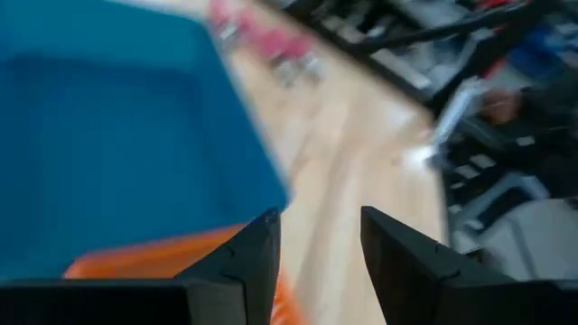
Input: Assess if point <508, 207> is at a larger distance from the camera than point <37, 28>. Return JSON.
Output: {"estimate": true}
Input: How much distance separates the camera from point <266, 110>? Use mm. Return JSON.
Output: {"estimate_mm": 391}
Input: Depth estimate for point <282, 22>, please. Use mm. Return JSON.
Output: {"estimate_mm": 599}
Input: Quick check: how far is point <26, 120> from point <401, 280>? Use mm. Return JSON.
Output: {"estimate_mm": 298}
